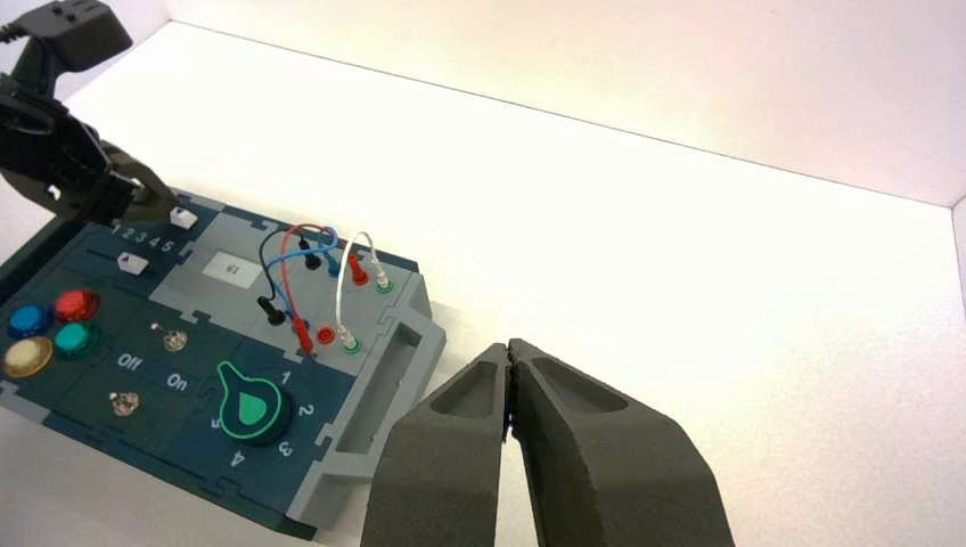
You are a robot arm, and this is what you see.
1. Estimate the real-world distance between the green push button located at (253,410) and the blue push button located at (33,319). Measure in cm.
Measured in 3D, the distance from the green push button located at (253,410) to the blue push button located at (33,319) is 22.4 centimetres.
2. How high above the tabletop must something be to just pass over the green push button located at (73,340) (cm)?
Measured up from the tabletop, the highest point of the green push button located at (73,340) is at 9.5 centimetres.
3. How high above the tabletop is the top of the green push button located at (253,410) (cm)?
Measured up from the tabletop, the highest point of the green push button located at (253,410) is at 11.0 centimetres.
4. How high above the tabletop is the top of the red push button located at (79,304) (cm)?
The top of the red push button located at (79,304) is 9.5 centimetres above the tabletop.
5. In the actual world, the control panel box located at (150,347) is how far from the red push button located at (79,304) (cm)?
A string stretched from the control panel box located at (150,347) to the red push button located at (79,304) would measure 7.7 centimetres.
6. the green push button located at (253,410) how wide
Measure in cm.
Side to side, the width of the green push button located at (253,410) is about 4.9 centimetres.
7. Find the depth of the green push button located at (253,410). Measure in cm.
From where the picture was taken, the green push button located at (253,410) is about 32.5 centimetres away.
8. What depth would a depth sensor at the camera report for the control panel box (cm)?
From where the picture was taken, the control panel box is about 37.6 centimetres away.
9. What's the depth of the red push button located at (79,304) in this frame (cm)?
The depth of the red push button located at (79,304) is 39.1 centimetres.
